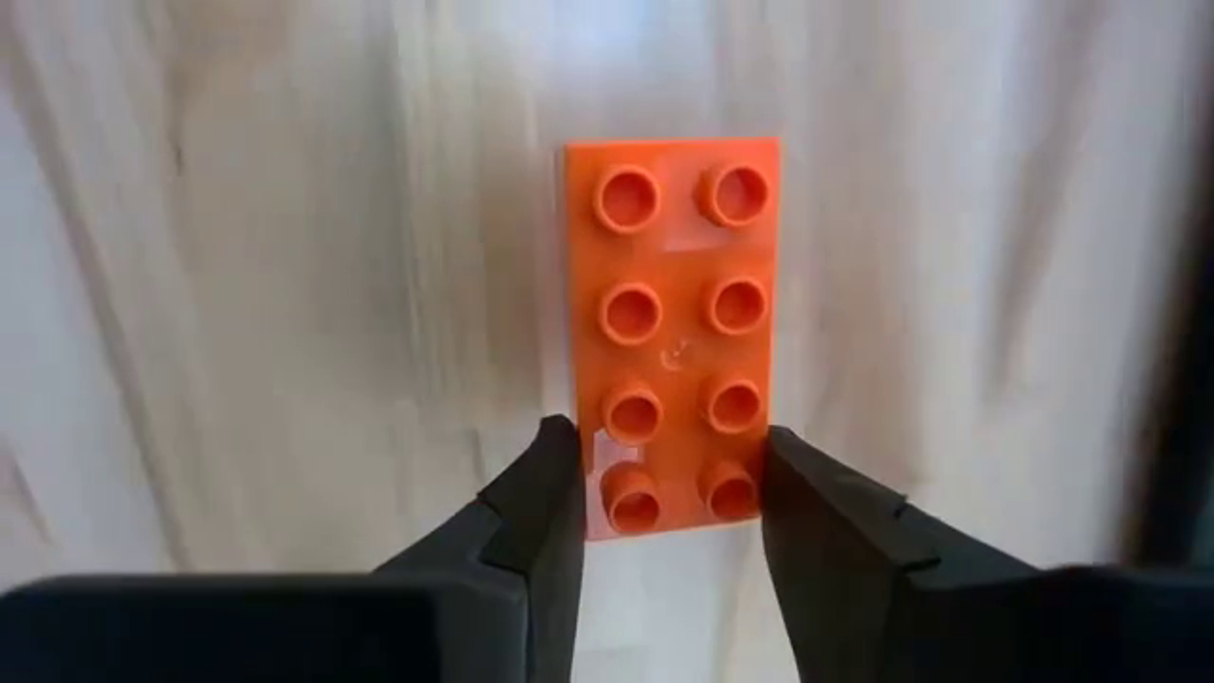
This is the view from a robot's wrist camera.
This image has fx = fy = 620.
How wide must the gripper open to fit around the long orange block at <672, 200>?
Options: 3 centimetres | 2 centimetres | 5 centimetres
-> 3 centimetres
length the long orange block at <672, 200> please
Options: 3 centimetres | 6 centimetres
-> 6 centimetres
